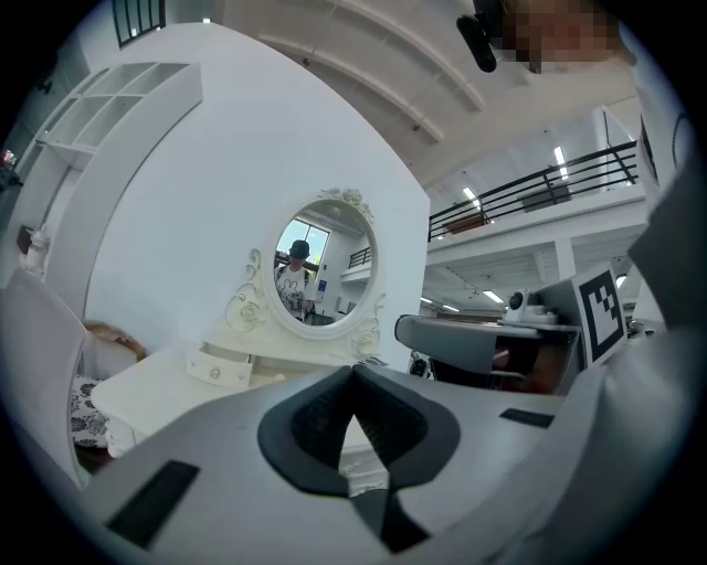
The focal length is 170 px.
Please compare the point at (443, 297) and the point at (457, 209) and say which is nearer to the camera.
point at (457, 209)
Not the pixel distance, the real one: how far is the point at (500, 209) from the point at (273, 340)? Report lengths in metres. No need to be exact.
4.2
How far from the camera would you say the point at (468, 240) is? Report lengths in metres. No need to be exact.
2.7
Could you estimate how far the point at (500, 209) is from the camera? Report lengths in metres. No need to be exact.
2.6
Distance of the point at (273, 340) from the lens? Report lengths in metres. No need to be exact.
0.6
